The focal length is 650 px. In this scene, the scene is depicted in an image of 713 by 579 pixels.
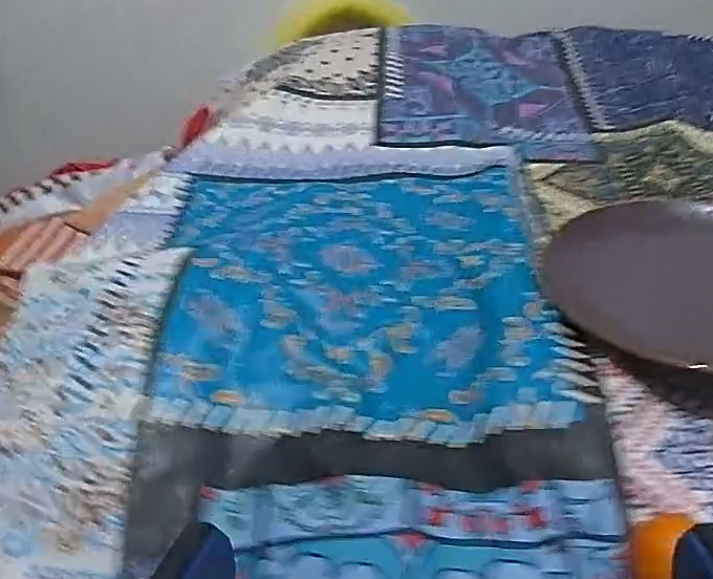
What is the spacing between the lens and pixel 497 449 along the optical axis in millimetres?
274

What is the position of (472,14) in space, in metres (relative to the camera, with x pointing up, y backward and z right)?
(0.621, -1.337, 0.238)

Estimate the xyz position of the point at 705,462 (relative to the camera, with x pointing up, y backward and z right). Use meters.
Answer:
(-0.077, -0.254, 0.157)

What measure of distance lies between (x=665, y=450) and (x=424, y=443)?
0.11 meters

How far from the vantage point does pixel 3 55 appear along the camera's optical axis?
4.130 ft

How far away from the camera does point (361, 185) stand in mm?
486

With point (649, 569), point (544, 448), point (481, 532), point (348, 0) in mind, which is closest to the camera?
point (649, 569)

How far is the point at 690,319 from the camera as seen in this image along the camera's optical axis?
32.1cm

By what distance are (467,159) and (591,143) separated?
131 mm

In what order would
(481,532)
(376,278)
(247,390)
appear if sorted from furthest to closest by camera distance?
(376,278) > (247,390) > (481,532)

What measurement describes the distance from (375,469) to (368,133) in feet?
1.08

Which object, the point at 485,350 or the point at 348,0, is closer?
the point at 485,350

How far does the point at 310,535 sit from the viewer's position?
247 mm

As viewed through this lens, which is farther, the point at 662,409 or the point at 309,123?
the point at 309,123

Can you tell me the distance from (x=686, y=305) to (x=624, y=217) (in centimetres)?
9.3

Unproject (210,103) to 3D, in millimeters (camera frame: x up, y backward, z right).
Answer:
(236, -782, -189)

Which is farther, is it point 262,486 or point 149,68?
point 149,68

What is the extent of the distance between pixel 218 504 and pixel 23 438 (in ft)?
0.35

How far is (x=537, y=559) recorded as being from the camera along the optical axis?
0.23m

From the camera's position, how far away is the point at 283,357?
1.036 ft

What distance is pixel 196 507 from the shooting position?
0.27 metres

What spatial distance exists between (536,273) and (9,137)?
1444 mm

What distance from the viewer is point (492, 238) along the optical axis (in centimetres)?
39.9
